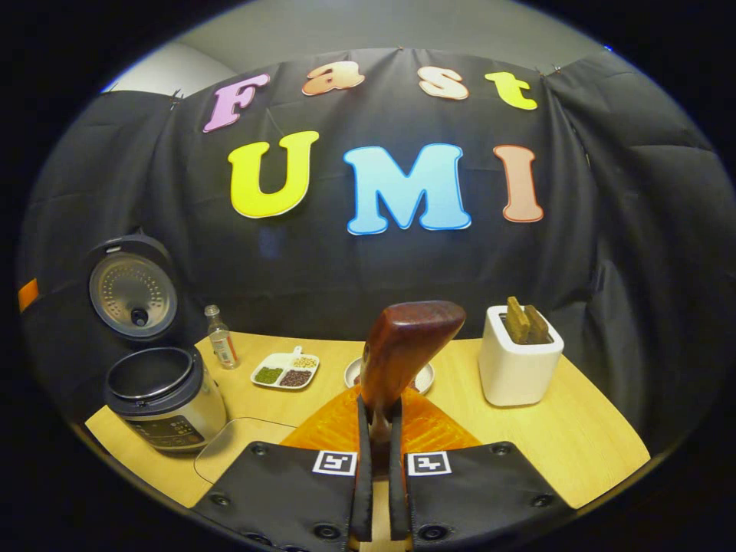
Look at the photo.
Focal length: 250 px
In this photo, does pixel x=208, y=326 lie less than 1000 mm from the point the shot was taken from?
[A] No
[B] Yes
[B] Yes
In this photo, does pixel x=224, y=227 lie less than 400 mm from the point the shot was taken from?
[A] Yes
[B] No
[B] No
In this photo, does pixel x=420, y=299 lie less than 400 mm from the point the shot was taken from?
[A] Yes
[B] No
[B] No
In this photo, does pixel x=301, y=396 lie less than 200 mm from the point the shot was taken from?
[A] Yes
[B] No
[B] No
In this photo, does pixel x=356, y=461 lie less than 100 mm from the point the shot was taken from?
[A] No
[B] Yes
[B] Yes
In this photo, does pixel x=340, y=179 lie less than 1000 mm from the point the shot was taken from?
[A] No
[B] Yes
[B] Yes
